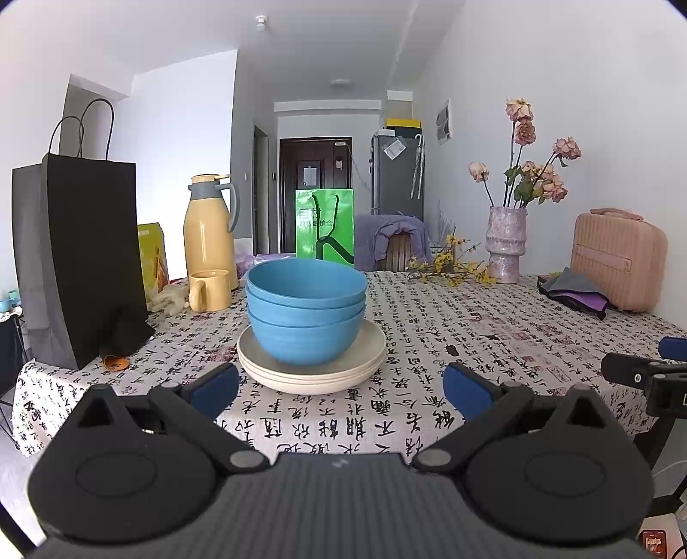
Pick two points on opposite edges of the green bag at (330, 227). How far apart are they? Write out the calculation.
True size ≈ 16.5 cm
Opposite edges: (296, 227), (353, 227)
Size in pixels = 353 - 296 = 57 px
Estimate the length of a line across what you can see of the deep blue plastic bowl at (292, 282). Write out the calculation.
True size ≈ 14.5 cm
Opposite edges: (247, 280), (366, 286)
Size in pixels = √((366 - 247)² + (286 - 280)²) = 119 px
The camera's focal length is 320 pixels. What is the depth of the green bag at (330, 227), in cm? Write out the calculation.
Distance = focal length · true size / size in pixels = 320 · 16.5 / 57 = 92.6 cm
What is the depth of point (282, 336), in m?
0.336
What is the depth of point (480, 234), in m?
1.906
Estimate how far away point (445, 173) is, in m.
2.560
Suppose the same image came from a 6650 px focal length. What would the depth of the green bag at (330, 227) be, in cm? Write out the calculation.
Distance = focal length · true size / size in pixels = 6650 · 16.5 / 57 = 1925.0 cm
